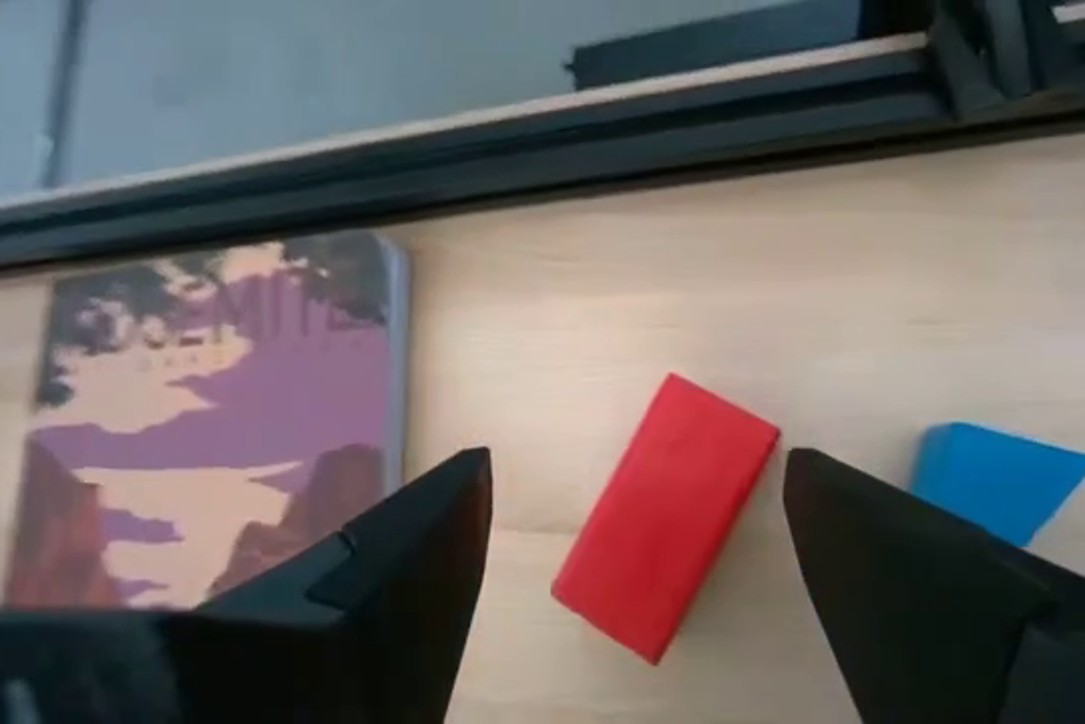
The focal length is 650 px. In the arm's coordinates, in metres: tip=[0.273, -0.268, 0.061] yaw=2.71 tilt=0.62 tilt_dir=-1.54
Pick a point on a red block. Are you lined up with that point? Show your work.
Red block: pixel (668, 511)
Where the gripper would land, going straight down: (679, 470)
Gap right in the image ≈ -0.003 m
Gap up in the image ≈ -0.009 m
Image right, in the arm's axes = (cos(yaw), sin(yaw)) = (cos(2.71), sin(2.71)) = (-0.908, 0.418)
Image up, in the arm's axes = (-sin(yaw), cos(yaw)) = (-0.418, -0.908)
Move = gap right * image right + gap up * image up = -0.003 * (-0.908, 0.418) + (-0.009) * (-0.418, -0.908) = (0.006, 0.007) m
New position = tip + move = (0.273, -0.268) + (0.006, 0.007) = (0.279, -0.261) m
Length of the move = sqrt(0.006^2 + 0.007^2) = 0.009 m
Lined up (within 0.02 m)? 0.009 < 0.02, so yes
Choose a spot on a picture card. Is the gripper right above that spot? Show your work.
Picture card: pixel (211, 411)
Where the gripper would land, going straight down: (679, 470)
Gap right in the image ≈ -0.155 m
Gap up in the image ≈ 0.020 m
Image right, in the arm's axes = (cos(yaw), sin(yaw)) = (cos(2.71), sin(2.71)) = (-0.908, 0.418)
Image up, in the arm's axes = (-sin(yaw), cos(yaw)) = (-0.418, -0.908)
Move = gap right * image right + gap up * image up = -0.155 * (-0.908, 0.418) + 0.020 * (-0.418, -0.908) = (0.132, -0.083) m
New position = tip + move = (0.273, -0.268) + (0.132, -0.083) = (0.405, -0.351) m
Length of the move = sqrt(0.132^2 + (-0.083)^2) = 0.156 m
Lined up (within 0.02 m)? 0.156 >= 0.02, so no
